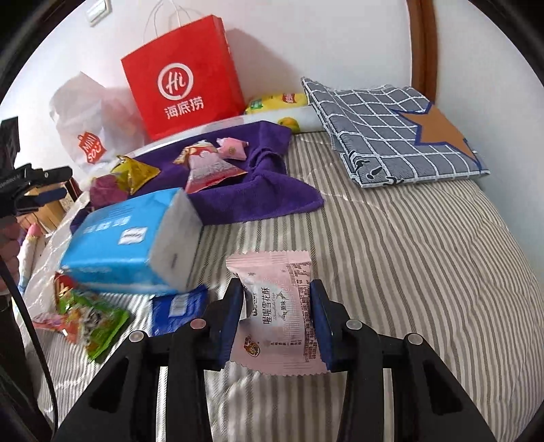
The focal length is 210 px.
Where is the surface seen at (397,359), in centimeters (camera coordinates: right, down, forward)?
(4.7, 4.9, 6.0)

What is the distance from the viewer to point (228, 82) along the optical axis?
0.318 meters

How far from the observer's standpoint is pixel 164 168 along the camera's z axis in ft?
1.116

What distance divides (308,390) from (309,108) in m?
0.403

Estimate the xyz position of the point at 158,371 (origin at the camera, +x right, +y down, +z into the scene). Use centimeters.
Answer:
(-4.8, 5.6, 6.1)

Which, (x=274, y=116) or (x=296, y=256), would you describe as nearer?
(x=296, y=256)

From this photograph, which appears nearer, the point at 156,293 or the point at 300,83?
the point at 156,293

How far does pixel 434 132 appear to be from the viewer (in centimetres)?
24.6

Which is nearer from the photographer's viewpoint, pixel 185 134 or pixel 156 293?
pixel 156 293

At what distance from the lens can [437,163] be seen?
7.93 inches

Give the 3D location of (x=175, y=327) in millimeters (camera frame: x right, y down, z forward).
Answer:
(-67, 64, 117)

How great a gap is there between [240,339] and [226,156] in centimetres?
26.0

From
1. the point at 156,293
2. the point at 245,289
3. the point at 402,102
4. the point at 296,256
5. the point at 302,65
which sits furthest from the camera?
the point at 302,65

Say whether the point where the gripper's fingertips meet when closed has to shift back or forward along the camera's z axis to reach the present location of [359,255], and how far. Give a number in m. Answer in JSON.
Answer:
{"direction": "forward", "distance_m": 0.033}

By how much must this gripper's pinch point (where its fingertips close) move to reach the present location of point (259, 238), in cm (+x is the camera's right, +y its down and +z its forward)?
(-1.6, -3.0, 6.3)

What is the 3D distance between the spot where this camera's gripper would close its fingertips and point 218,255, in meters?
0.078

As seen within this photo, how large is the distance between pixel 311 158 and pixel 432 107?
292mm

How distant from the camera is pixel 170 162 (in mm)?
349

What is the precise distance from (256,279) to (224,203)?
4.27 inches

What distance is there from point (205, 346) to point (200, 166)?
0.670 feet

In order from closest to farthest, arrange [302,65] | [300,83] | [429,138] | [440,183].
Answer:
1. [440,183]
2. [429,138]
3. [302,65]
4. [300,83]

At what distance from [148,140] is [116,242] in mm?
430

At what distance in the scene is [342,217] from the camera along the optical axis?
194 millimetres

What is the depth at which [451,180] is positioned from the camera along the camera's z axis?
0.209 m

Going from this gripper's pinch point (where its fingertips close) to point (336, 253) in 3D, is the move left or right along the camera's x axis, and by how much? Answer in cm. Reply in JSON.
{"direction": "right", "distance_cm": 4.9}

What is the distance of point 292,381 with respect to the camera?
0.346ft

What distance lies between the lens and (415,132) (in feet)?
0.844
